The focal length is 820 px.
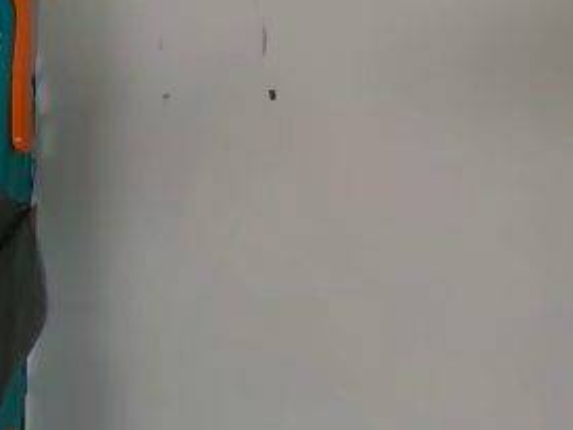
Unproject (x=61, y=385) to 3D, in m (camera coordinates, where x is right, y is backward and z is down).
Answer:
(-0.104, -0.406, 0.078)

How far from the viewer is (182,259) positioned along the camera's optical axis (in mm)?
421

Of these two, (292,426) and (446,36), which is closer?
(292,426)

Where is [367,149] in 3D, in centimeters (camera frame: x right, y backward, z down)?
(4.4, -43.3, -3.5)

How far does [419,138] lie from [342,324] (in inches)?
4.22

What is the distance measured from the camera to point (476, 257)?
410 mm

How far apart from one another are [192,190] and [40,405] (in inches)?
4.83

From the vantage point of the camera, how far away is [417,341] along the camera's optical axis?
1.308 ft

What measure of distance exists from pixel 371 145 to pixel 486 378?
13.3 cm

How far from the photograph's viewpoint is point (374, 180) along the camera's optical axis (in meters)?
0.427

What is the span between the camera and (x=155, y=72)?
456 millimetres

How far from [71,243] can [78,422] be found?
87mm

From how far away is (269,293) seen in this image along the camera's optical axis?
0.412 meters

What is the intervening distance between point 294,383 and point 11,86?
0.190 m

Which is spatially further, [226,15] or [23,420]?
[226,15]

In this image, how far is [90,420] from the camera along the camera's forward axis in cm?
40.0

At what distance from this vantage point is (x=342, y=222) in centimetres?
42.0

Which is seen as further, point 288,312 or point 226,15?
point 226,15

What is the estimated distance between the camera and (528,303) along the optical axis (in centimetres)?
40.0

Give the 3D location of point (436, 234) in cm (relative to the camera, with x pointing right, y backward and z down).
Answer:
(7.7, -41.5, 1.0)

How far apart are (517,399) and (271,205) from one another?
0.509 feet
